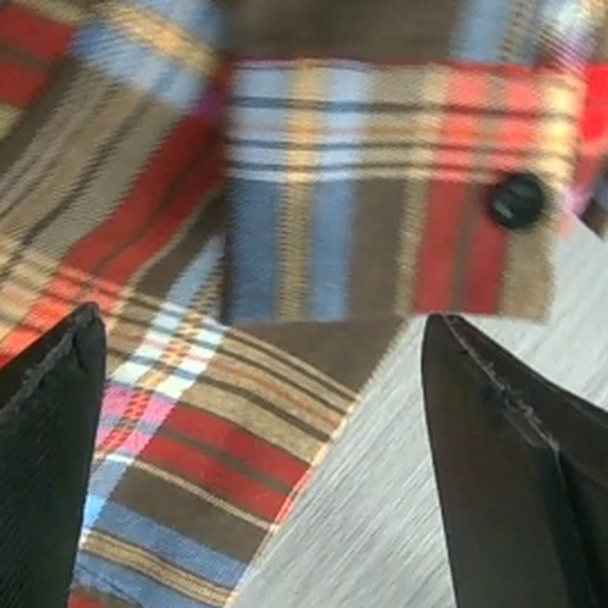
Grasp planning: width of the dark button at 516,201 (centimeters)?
Approximately 1.2 centimeters
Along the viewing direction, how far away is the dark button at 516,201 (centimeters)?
Approximately 17.5 centimeters
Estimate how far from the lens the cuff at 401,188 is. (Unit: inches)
Approximately 6.8 inches
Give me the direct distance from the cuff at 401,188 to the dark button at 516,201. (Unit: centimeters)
Approximately 2.3 centimeters
